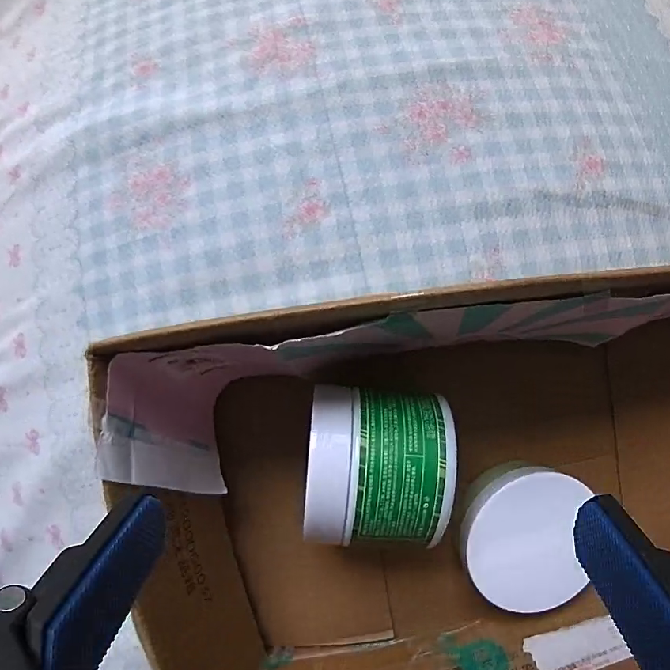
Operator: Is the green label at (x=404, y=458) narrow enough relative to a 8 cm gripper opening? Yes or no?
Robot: Yes
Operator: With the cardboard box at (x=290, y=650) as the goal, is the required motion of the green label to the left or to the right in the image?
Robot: Left
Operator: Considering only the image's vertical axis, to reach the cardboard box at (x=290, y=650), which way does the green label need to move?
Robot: Down
